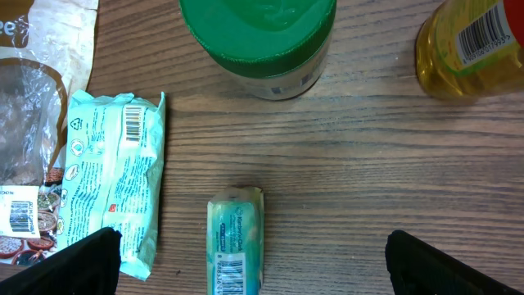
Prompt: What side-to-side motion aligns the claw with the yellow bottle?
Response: Right 3.8 inches

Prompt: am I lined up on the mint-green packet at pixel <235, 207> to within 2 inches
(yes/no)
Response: Yes

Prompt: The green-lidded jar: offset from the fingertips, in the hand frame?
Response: Right 0.1 inches; up 2.6 inches; forward 1.6 inches

